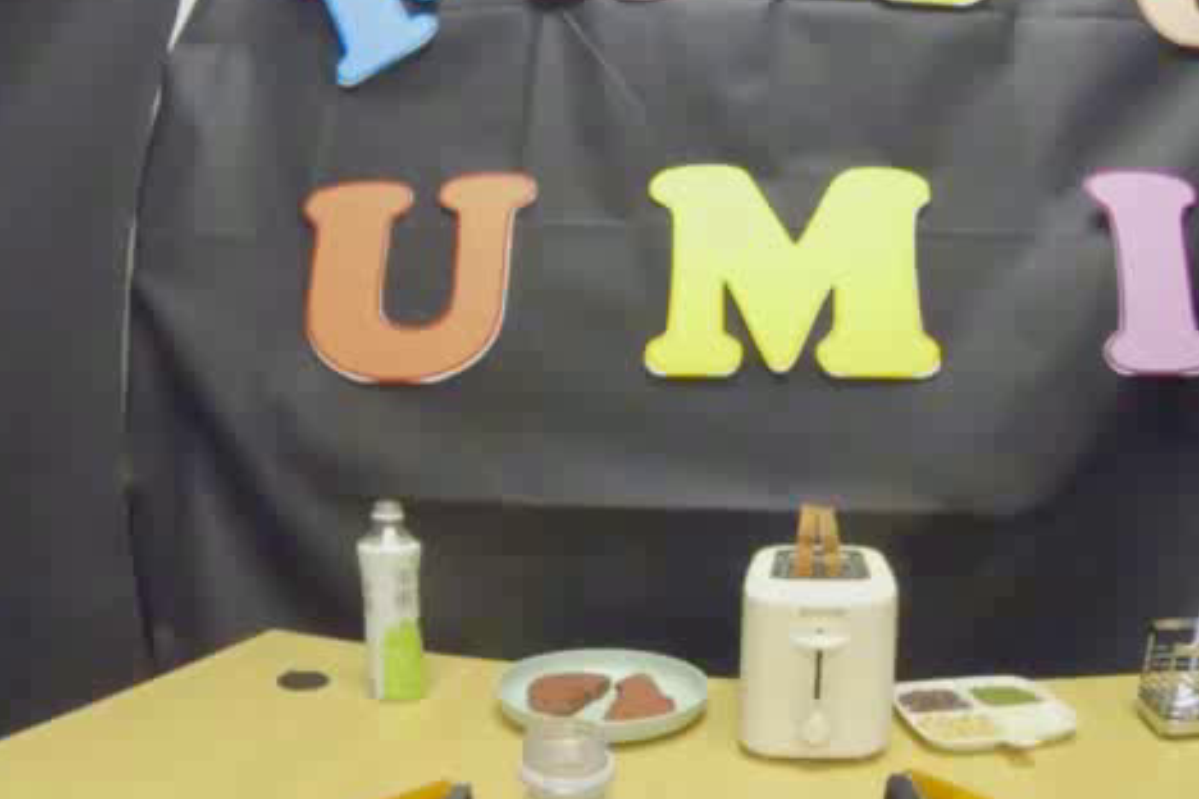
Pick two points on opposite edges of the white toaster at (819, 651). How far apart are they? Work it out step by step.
Real size ≈ 12.6 cm
Edge pixels: (741, 651), (895, 651)
Size in the image = 895 - 741 = 154 px
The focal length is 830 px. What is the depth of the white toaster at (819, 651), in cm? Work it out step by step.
Distance = focal length * real size / size in the image = 830 * 12.6 / 154 = 67.9 cm
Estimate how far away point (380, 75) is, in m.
1.004
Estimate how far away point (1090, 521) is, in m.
0.946
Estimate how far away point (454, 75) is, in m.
1.003
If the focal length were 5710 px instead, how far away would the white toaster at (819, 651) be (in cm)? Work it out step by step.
Distance = focal length * real size / size in the image = 5710 * 12.6 / 154 = 467.2 cm
